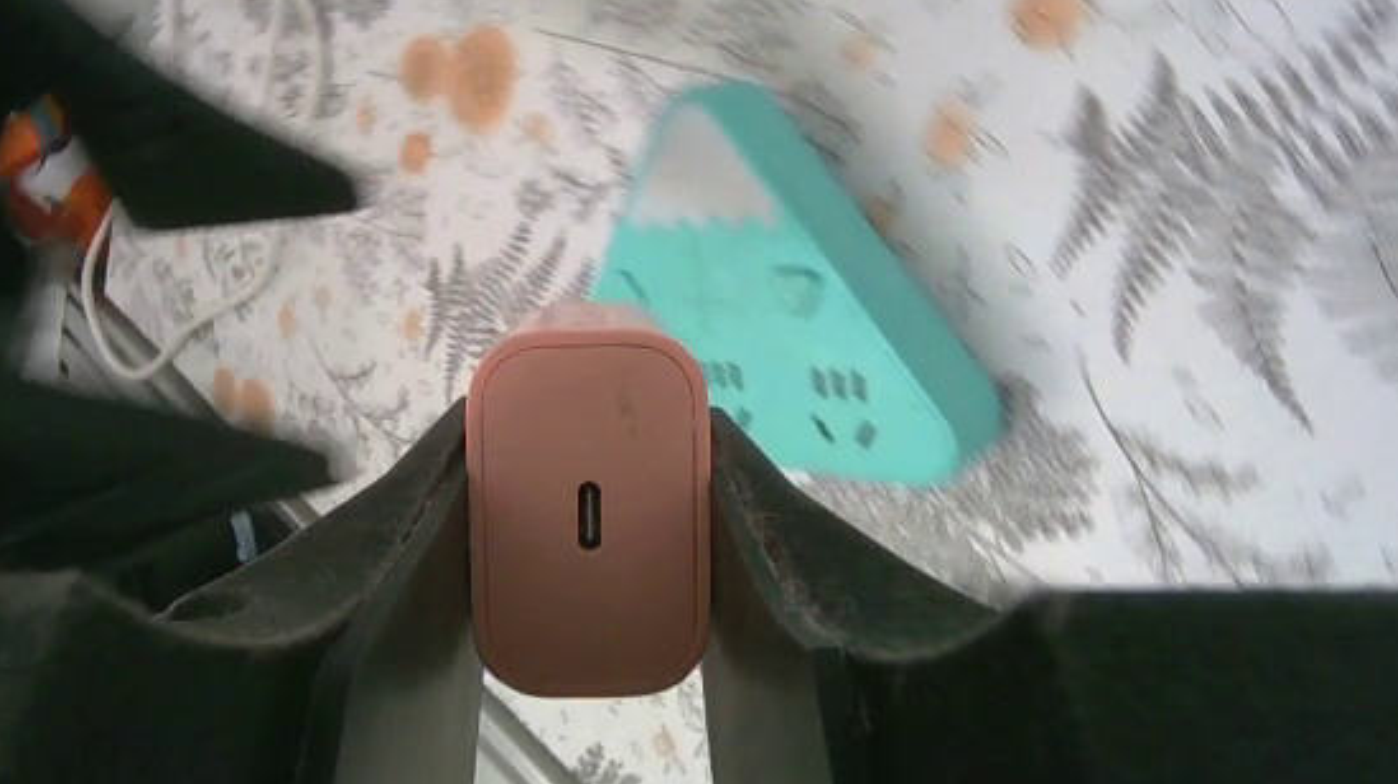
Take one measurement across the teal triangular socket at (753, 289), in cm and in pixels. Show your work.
Real size ≈ 12.5 cm
Edges: (644, 149), (905, 485)
Apparent size = √((905 - 644)² + (485 - 149)²) = 425 px
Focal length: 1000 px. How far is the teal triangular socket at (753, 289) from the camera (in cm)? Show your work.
Distance = focal length × real size / apparent size = 1000 × 12.5 / 425 = 29.4 cm
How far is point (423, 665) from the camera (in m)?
0.094
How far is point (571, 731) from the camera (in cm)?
41.5
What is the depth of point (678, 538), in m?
0.116
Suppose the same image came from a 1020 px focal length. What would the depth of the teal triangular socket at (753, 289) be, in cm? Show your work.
Distance = focal length × real size / apparent size = 1020 × 12.5 / 425 = 30.0 cm
